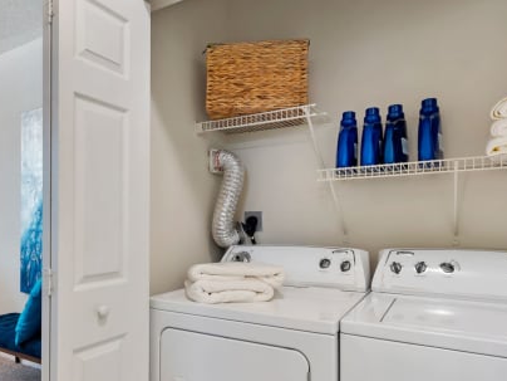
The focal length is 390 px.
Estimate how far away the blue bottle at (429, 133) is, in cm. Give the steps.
Edge pixels: (429, 97), (429, 161)
Physical span ≈ 25.3 cm
Apparent span = 161 − 97 = 64 px
Distance = focal length × physical span / apparent span = 390 × 25.3 / 64 = 154.2 cm
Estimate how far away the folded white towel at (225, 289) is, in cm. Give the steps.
Edge pixels: (185, 289), (275, 289)
Physical span ≈ 32.8 cm
Apparent span = 275 − 185 = 90 px
Distance = focal length × physical span / apparent span = 390 × 32.8 / 90 = 142.1 cm
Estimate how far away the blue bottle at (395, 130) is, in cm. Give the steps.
Edge pixels: (395, 103), (395, 163)
Physical span ≈ 24.7 cm
Apparent span = 163 − 103 = 60 px
Distance = focal length × physical span / apparent span = 390 × 24.7 / 60 = 160.6 cm
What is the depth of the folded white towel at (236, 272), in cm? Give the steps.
Edge pixels: (188, 270), (284, 277)
Physical span ≈ 36.1 cm
Apparent span = √((284 − 188)² + (277 − 270)²) = 96 px
Distance = focal length × physical span / apparent span = 390 × 36.1 / 96 = 146.7 cm
